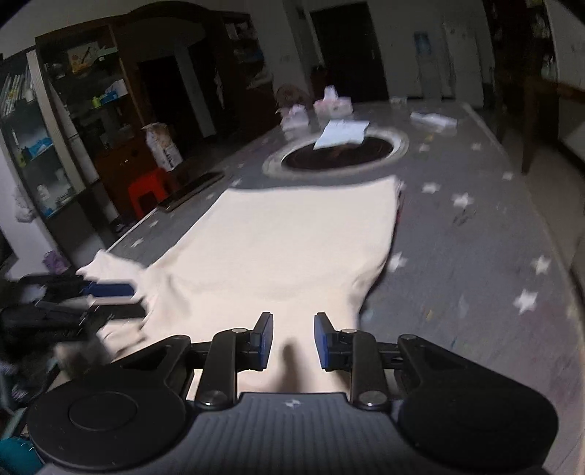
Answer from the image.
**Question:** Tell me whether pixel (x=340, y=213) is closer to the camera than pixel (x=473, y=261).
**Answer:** Nope

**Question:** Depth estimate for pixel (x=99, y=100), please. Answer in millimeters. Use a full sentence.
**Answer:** As far as I can tell, pixel (x=99, y=100) is 1640 mm from the camera.

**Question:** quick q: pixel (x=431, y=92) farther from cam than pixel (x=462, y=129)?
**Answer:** Yep

